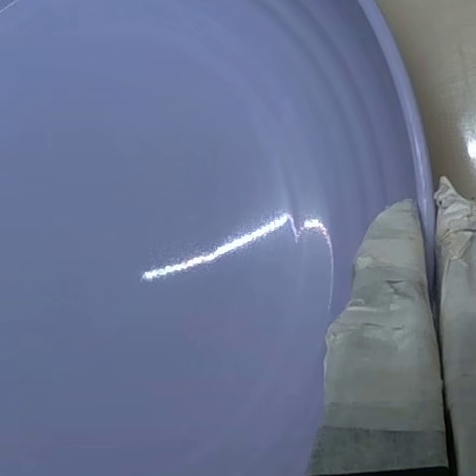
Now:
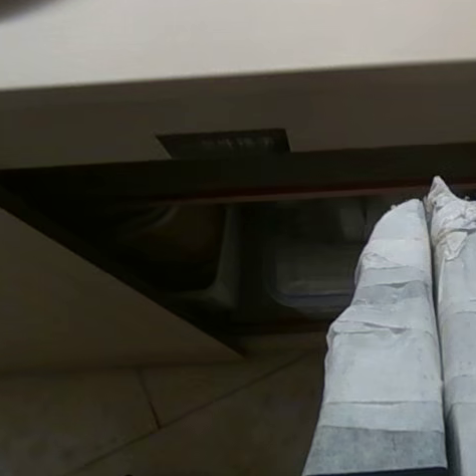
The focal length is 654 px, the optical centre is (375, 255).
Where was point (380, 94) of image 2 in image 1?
out of view
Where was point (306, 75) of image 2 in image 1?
out of view
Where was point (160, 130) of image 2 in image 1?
out of view
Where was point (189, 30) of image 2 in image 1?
out of view
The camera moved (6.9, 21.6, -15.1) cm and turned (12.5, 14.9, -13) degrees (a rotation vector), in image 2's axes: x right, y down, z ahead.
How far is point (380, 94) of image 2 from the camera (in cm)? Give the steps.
Match in image 1: out of view, so can't triangulate
Depth ≈ 28.2 cm
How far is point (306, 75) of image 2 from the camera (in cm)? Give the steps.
Match in image 1: out of view, so can't triangulate
Depth ≈ 26.4 cm
